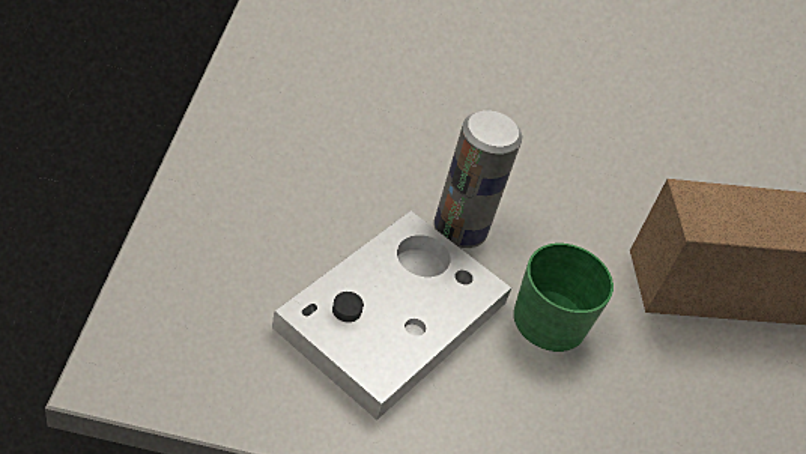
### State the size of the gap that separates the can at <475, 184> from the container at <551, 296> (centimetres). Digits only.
6

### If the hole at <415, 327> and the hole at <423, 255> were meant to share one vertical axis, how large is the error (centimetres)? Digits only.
8

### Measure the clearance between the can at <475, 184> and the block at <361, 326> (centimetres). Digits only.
1

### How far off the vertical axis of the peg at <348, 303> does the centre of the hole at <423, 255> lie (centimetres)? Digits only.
10

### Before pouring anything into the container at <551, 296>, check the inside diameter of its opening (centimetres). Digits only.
7

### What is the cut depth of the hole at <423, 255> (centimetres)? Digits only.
2

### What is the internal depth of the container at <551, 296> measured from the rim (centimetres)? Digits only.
6

